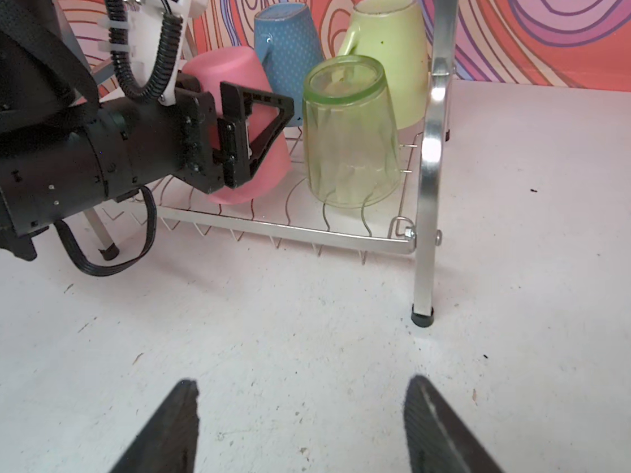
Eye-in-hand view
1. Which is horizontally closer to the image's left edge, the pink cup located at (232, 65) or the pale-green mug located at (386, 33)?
The pink cup.
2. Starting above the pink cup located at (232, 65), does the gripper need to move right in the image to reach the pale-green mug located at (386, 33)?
Yes.
